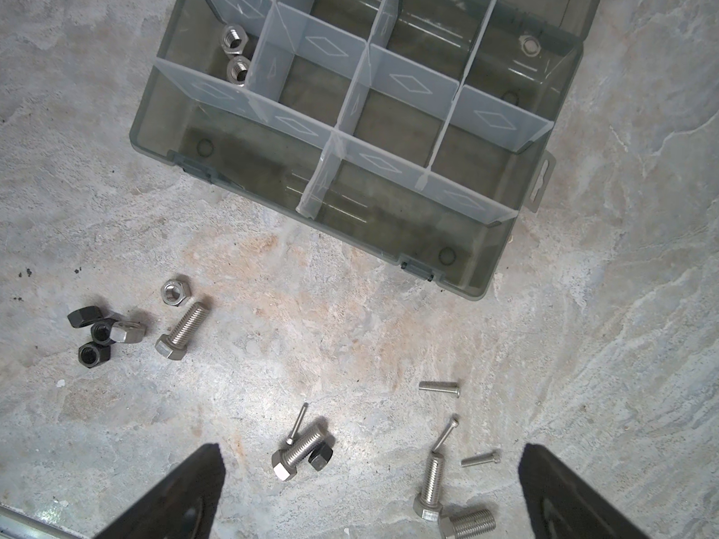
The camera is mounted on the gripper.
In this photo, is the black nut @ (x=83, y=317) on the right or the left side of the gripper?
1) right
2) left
2)
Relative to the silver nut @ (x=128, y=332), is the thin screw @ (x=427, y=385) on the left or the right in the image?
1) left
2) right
2)
